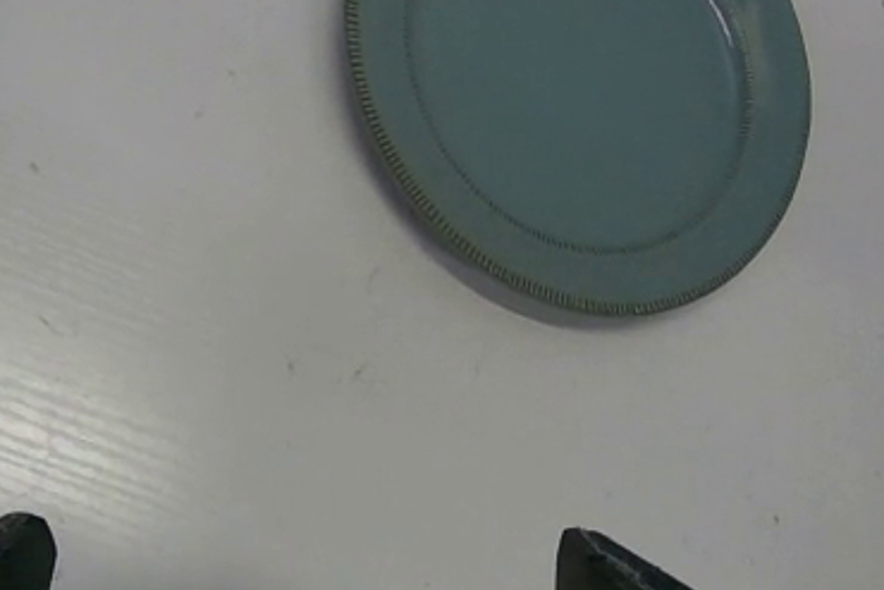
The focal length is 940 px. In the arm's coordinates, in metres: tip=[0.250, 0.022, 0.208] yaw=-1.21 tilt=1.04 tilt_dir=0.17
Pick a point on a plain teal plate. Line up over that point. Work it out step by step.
Plain teal plate: pixel (579, 77)
Where the gripper would land: (148, 552)
Offset right in the picture ~ 0.166 m
Offset up in the picture ~ 0.195 m
Picture right, in the arm's axes = (cos(yaw), sin(yaw)) = (cos(-1.21), sin(-1.21)) = (0.353, -0.936)
Picture up, in the arm's axes = (-sin(yaw), cos(yaw)) = (0.936, 0.353)
Move = offset right * picture right + offset up * picture up = 0.166 * (0.353, -0.936) + 0.195 * (0.936, 0.353) = (0.241, -0.087) m
New position = tip + move = (0.250, 0.022) + (0.241, -0.087) = (0.491, -0.065) m
Distance to move = sqrt(0.241**2 + (-0.087)**2) = 0.256 m
Lined up before the move (within 0.02 m)? 0.256 >= 0.02, so no
